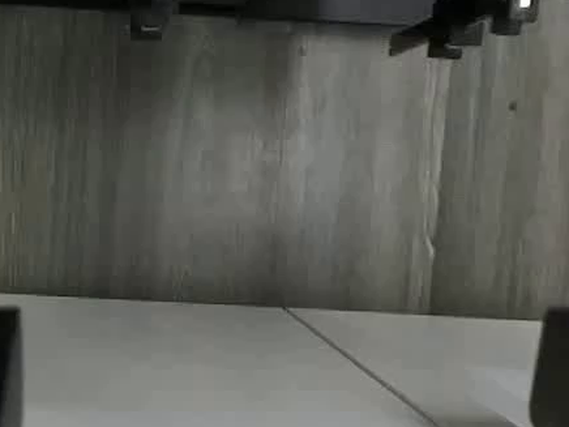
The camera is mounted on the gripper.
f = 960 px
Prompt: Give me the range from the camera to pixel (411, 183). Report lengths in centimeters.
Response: Close to 141.6 cm.

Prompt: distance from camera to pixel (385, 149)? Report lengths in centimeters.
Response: The depth is 140.5 cm.

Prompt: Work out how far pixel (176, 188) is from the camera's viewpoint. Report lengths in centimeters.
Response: 133.8 cm from the camera.

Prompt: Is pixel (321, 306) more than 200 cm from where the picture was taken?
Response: no

